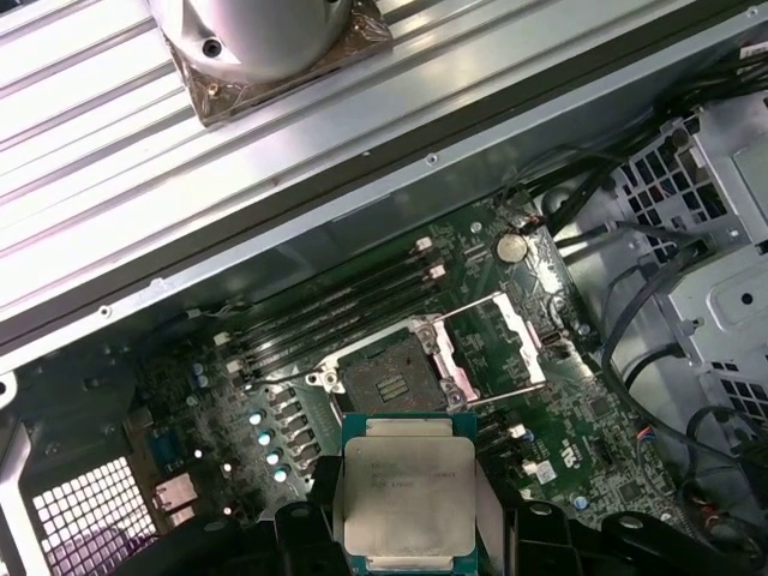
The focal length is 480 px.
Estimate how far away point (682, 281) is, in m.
0.243
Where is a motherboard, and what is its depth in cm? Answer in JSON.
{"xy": [460, 317], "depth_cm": 32.5}
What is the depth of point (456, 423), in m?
0.164
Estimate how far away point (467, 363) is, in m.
0.323
